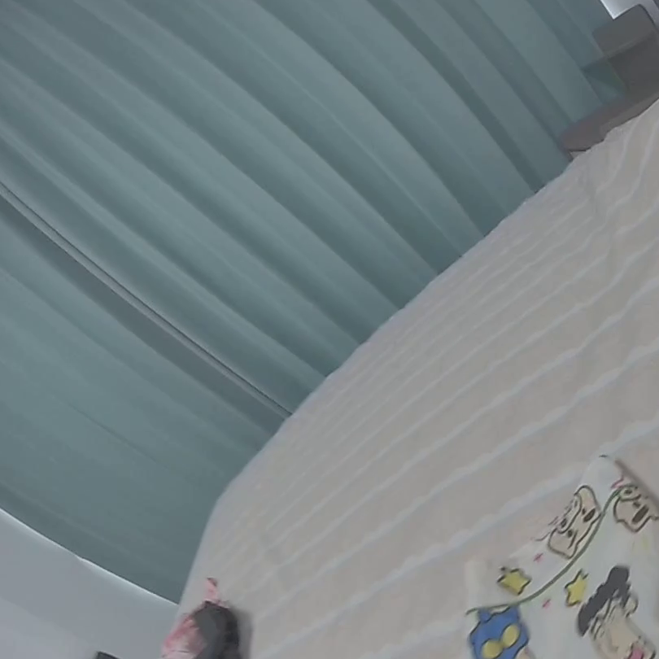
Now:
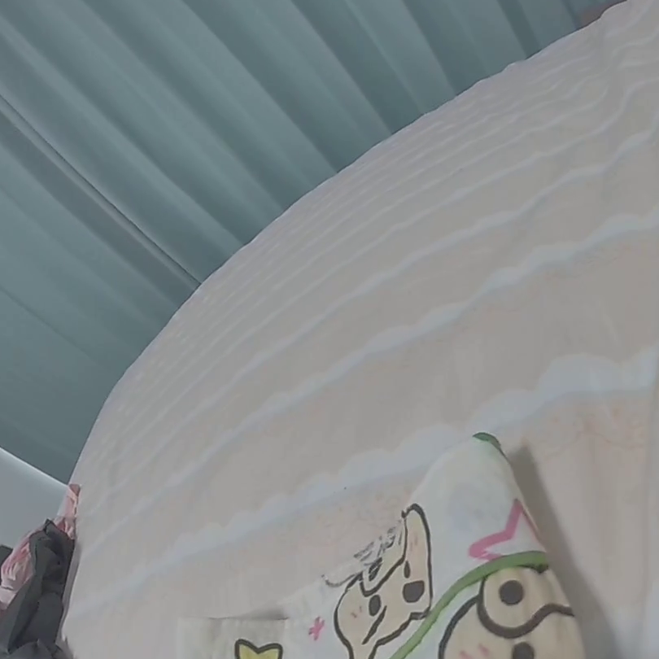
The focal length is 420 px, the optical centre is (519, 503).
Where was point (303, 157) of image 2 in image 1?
[362, 294]
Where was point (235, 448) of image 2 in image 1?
[433, 505]
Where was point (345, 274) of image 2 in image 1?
[472, 394]
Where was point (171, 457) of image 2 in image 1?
[358, 527]
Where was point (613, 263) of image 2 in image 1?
[640, 377]
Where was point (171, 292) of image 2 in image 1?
[263, 421]
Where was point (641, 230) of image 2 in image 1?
[650, 357]
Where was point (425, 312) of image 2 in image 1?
[547, 413]
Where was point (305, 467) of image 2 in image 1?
[501, 499]
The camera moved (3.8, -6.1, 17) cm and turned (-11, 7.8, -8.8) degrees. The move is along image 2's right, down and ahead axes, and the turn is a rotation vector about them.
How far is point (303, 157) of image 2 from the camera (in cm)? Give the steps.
Match in image 1: (362, 294)
Lens distortion: too large to triangulate
Estimated depth ≈ 85.8 cm
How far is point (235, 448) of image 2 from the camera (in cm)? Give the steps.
Match in image 1: (433, 505)
Lens distortion: too large to triangulate
Estimated depth ≈ 22.7 cm
